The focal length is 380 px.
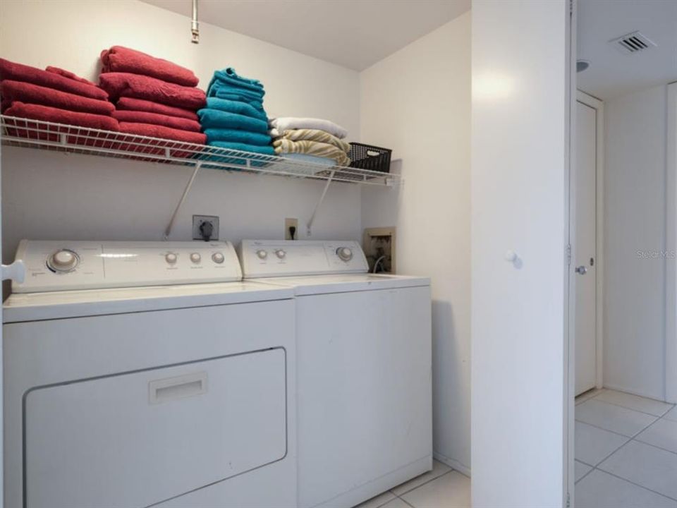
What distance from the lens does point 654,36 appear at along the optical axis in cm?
177

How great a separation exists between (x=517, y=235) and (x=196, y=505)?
1.37 metres

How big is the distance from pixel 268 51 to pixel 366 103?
660mm

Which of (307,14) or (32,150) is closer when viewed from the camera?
(32,150)

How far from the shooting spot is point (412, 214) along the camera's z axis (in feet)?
6.81

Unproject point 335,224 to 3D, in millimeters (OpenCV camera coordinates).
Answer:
(-19, -182, 2301)

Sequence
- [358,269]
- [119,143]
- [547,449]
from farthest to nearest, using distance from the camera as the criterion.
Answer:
[358,269], [119,143], [547,449]

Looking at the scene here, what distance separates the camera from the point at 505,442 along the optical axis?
137cm

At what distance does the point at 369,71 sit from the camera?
2334 millimetres

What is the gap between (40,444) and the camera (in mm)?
959

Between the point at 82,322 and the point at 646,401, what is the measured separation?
292cm

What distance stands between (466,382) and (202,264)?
1339 millimetres

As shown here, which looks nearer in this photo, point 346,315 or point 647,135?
point 346,315

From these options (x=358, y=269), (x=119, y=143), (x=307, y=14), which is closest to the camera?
(x=119, y=143)

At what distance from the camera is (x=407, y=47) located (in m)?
2.07

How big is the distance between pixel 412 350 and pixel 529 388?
55cm

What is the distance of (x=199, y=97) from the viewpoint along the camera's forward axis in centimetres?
152

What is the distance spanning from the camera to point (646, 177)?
2205 mm

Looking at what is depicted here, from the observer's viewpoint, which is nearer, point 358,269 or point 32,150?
point 32,150

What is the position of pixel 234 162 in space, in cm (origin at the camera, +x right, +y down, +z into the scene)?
(-48, -42, 173)

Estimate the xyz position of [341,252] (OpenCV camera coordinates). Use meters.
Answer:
(0.02, -0.01, 2.10)

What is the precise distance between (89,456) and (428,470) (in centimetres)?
146

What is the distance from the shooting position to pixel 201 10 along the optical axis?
1.74m
